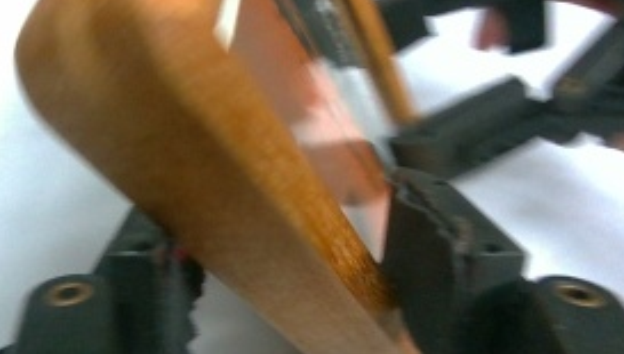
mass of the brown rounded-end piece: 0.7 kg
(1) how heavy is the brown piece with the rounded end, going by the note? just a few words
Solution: 0.7 kg
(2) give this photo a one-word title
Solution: gripping
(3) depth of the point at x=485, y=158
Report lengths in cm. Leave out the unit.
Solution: 15.5
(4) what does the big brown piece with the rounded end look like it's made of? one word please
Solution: wood
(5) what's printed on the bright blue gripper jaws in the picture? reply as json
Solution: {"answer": null, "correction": "the gripper jaws are black, not bright blue, and no printing can be made out on them"}
